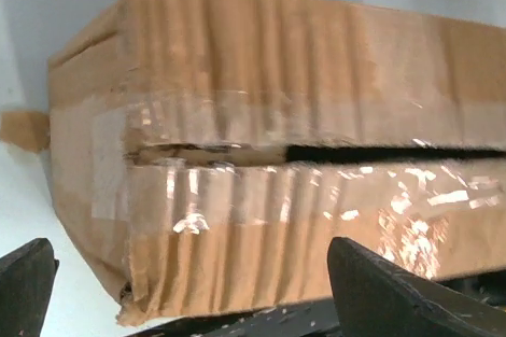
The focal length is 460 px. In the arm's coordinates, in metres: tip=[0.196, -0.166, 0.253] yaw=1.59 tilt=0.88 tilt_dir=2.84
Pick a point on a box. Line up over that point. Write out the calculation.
Box: at (279, 121)
Spot straight below the gripper: (159, 231)
Gap right in the picture ≈ 0.052 m
Gap up in the picture ≈ 0.044 m
Picture right, in the arm's axes = (cos(yaw), sin(yaw)) = (cos(1.59), sin(1.59)) = (-0.019, 1.000)
Picture up, in the arm's axes = (-sin(yaw), cos(yaw)) = (-1.000, -0.019)
Move = gap right × picture right + gap up × picture up = 0.052 × (-0.019, 1.000) + 0.044 × (-1.000, -0.019) = (-0.045, 0.051) m
Target = tip + move = (0.196, -0.166) + (-0.045, 0.051) = (0.151, -0.115) m
Length of the move = √((-0.045)² + 0.051²) = 0.068 m
Lined up before the move (within 0.02 m)? 0.068 ≥ 0.02, so no
